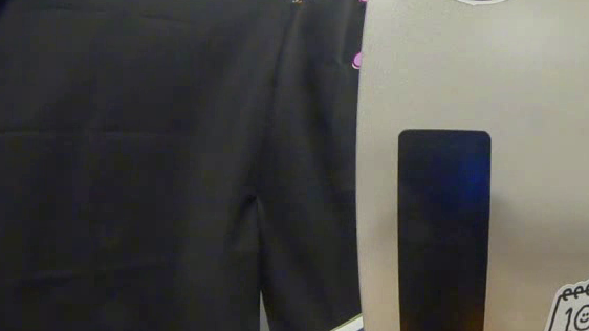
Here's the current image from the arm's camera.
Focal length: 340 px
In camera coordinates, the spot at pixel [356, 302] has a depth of 0.850 m.
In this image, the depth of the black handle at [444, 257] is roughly 0.108 m.
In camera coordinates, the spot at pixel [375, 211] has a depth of 0.142 m.
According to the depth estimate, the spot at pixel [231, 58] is 1.024 m from the camera.
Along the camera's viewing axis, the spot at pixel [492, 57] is 0.135 m out.
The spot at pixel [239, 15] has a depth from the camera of 1.030 m.
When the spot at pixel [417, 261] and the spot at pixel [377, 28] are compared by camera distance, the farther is the spot at pixel [377, 28].
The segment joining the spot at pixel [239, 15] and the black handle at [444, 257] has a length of 1.130 m.
